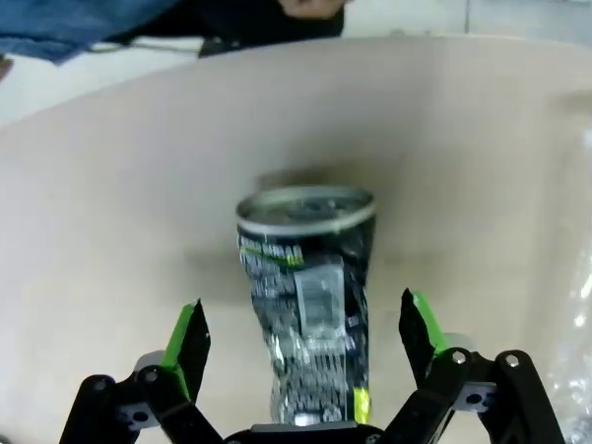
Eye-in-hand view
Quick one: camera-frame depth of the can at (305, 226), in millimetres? 115 mm.
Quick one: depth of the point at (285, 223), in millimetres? 117 mm.
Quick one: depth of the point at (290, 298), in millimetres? 123 mm.
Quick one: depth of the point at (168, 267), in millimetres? 171 mm.
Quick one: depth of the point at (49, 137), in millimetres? 152 mm.
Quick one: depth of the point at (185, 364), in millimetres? 110 mm.
